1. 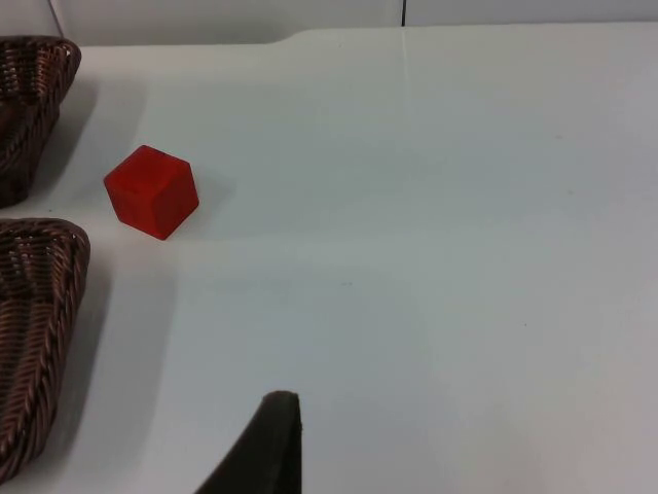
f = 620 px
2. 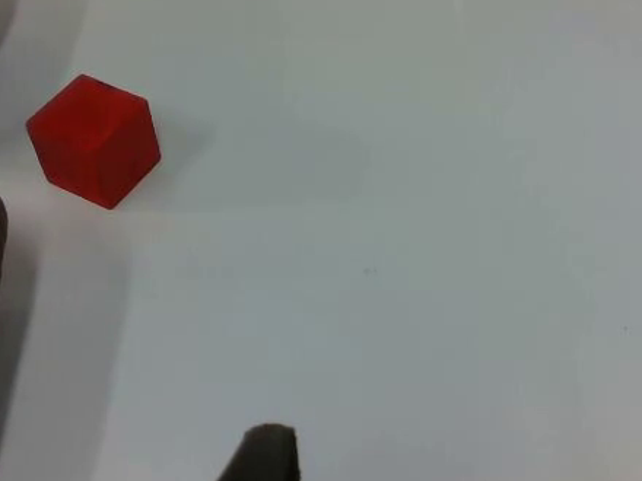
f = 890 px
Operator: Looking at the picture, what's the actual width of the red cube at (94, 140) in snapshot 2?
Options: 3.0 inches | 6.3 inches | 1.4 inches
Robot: 3.0 inches
